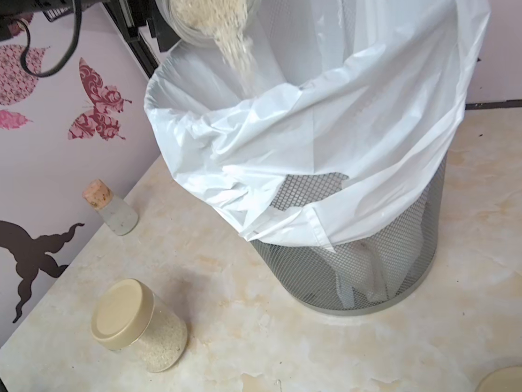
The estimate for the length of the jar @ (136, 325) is 13 cm.
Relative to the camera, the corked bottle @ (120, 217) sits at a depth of 68 cm.
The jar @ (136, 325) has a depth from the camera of 38 cm.
